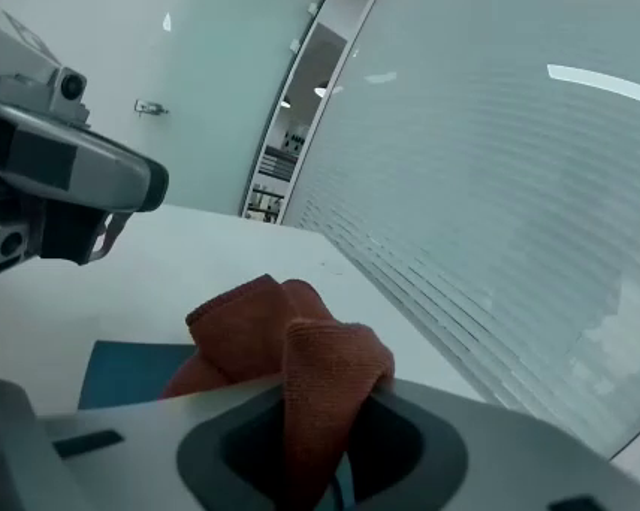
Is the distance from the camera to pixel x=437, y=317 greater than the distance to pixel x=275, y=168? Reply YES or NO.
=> NO.
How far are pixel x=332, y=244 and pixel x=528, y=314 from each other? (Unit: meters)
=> roughly 0.503 m
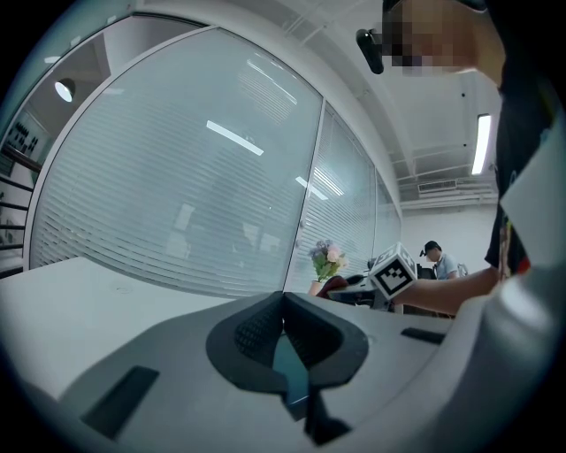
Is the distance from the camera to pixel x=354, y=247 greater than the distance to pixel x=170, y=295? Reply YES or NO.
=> YES.
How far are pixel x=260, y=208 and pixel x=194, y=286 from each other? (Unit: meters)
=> roughly 0.384 m
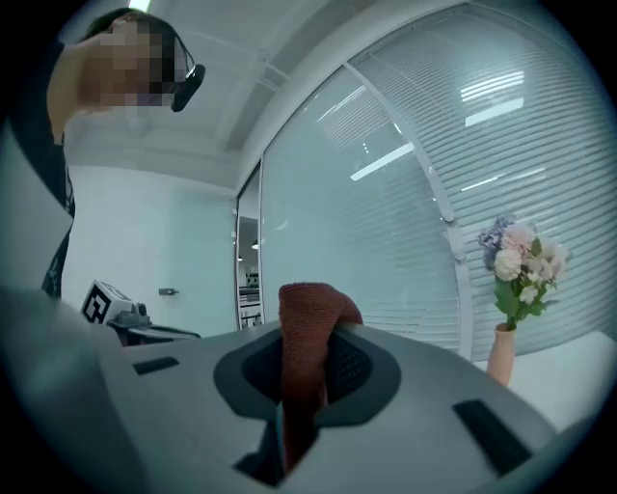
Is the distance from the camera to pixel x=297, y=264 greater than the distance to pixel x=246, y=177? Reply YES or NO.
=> NO.
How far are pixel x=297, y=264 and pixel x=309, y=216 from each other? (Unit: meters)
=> roughly 0.259 m
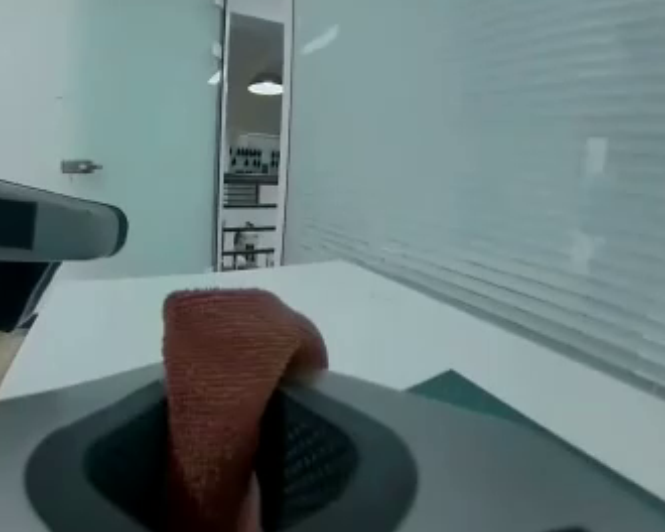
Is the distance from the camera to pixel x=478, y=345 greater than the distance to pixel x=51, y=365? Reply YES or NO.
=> YES.
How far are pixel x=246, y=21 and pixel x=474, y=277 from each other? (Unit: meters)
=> roughly 2.308 m
